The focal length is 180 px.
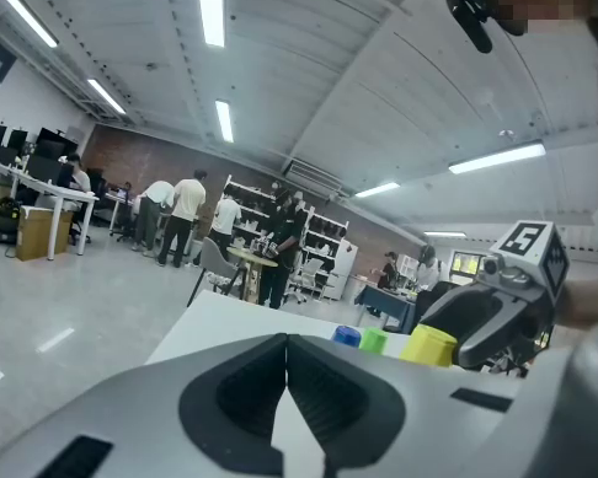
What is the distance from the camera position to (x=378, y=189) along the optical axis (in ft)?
11.232

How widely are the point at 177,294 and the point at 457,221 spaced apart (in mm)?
5912

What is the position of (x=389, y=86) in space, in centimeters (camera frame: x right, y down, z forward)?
(101.2, -166.9, 162.6)

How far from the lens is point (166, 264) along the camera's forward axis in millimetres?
2630

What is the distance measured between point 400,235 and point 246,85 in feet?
16.770

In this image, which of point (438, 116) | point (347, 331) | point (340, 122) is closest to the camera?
point (347, 331)

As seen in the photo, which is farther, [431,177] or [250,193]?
[250,193]

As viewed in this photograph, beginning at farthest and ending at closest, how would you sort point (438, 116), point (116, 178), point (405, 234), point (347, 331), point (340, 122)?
point (405, 234) → point (116, 178) → point (340, 122) → point (438, 116) → point (347, 331)

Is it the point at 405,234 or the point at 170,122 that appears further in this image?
the point at 405,234

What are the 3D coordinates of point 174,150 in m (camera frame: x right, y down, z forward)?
(-3.107, -2.286, 3.870)

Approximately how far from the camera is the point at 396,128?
2.217 meters

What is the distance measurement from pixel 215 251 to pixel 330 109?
2381mm

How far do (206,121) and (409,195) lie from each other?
15.418 feet

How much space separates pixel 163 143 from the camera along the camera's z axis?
376.0cm

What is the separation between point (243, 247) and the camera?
154.50 inches

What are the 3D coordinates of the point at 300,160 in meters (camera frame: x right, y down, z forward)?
(0.057, -1.790, 4.057)

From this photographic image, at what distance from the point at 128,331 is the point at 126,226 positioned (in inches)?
134.44

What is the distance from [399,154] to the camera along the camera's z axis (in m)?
2.745

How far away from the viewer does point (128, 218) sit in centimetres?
303.6

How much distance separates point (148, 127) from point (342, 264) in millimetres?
6243

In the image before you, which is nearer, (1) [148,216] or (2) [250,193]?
(1) [148,216]

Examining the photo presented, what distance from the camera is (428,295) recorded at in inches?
50.14

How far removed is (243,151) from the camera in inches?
169.51
